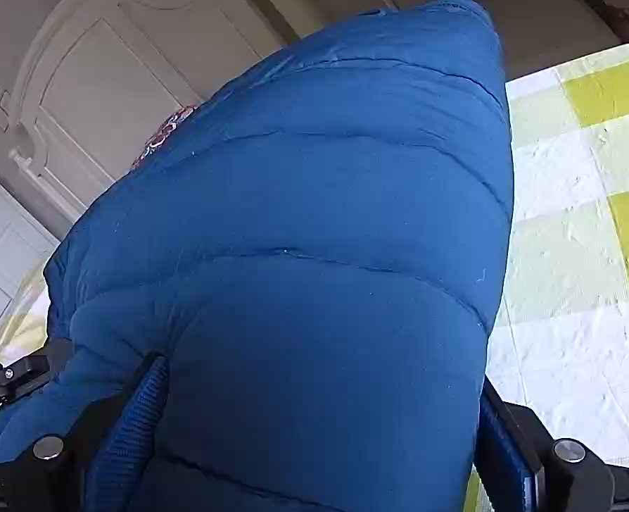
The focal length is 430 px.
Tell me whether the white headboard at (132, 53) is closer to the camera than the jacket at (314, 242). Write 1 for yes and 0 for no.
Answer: 0
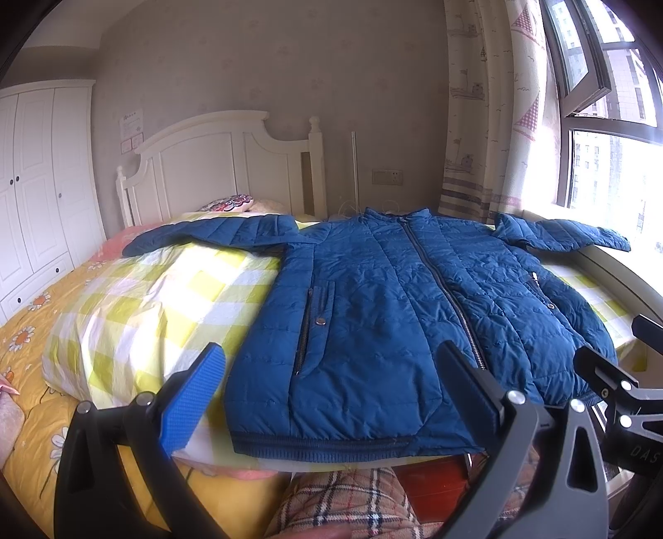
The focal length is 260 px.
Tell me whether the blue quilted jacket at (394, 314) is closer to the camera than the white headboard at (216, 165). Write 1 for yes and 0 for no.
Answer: 1
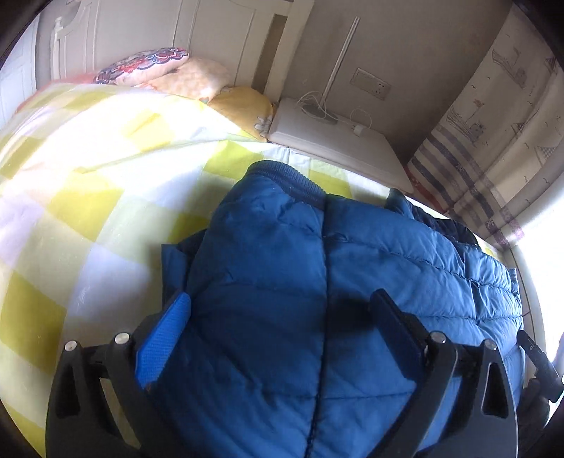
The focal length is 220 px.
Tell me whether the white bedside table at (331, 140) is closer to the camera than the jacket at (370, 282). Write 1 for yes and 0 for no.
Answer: 0
